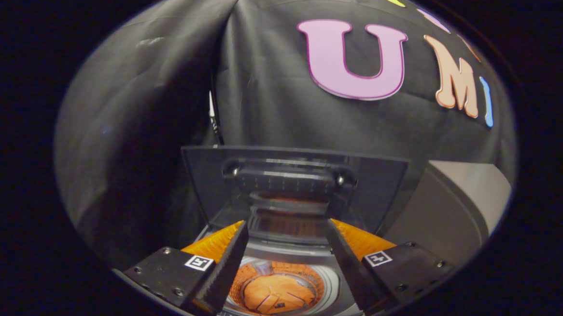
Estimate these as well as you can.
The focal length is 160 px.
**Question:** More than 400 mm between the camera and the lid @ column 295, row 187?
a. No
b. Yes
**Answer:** a

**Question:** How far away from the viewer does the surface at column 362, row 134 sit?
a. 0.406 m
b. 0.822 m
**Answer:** a

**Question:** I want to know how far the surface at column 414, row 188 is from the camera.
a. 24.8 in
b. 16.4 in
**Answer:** b

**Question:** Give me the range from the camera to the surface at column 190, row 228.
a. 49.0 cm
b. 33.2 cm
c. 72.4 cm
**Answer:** b

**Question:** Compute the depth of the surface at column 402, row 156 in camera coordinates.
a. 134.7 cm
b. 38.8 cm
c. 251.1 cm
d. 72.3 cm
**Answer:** b

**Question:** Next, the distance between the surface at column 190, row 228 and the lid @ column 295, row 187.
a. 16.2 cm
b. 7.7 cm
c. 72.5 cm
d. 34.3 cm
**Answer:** d

